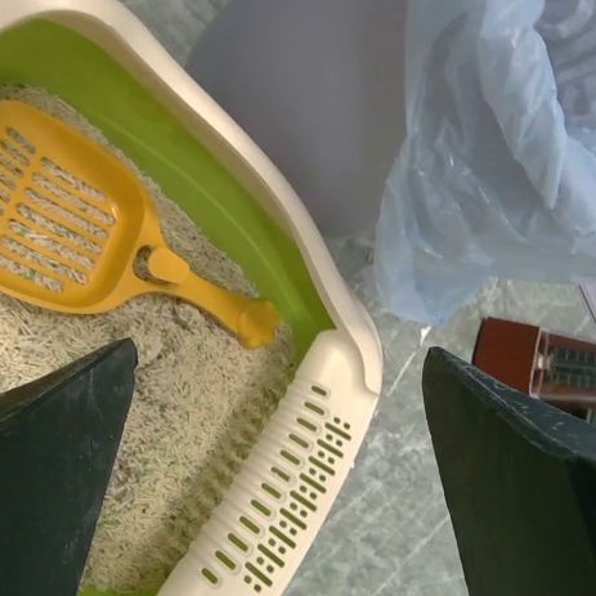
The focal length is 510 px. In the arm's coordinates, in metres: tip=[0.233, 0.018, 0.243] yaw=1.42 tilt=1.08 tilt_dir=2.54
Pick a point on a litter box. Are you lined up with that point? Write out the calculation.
Litter box: at (61, 37)
Going straight down, the gripper lands at: (74, 327)
Offset right in the image: about -0.031 m
Offset up in the image: about 0.149 m
Image right, in the arm's axes = (cos(yaw), sin(yaw)) = (cos(1.42), sin(1.42)) = (0.150, 0.989)
Image up, in the arm's axes = (-sin(yaw), cos(yaw)) = (-0.989, 0.150)
Move = offset right * image right + offset up * image up = -0.031 * (0.150, 0.989) + 0.149 * (-0.989, 0.150) = (-0.152, -0.008) m
New position = tip + move = (0.233, 0.018) + (-0.152, -0.008) = (0.081, 0.010) m
Length of the move = sqrt((-0.152)^2 + (-0.008)^2) = 0.152 m
Lined up (within 0.02 m)? 0.152 >= 0.02, so no
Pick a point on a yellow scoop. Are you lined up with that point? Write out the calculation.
Yellow scoop: at (40, 213)
Going straight down, the gripper lands at: (74, 327)
Offset right in the image: about -0.023 m
Offset up in the image: about 0.071 m
Image right, in the arm's axes = (cos(yaw), sin(yaw)) = (cos(1.42), sin(1.42)) = (0.150, 0.989)
Image up, in the arm's axes = (-sin(yaw), cos(yaw)) = (-0.989, 0.150)
Move = offset right * image right + offset up * image up = -0.023 * (0.150, 0.989) + 0.071 * (-0.989, 0.150) = (-0.074, -0.012) m
New position = tip + move = (0.233, 0.018) + (-0.074, -0.012) = (0.159, 0.006) m
Length of the move = sqrt((-0.074)^2 + (-0.012)^2) = 0.075 m
Lined up (within 0.02 m)? 0.075 >= 0.02, so no
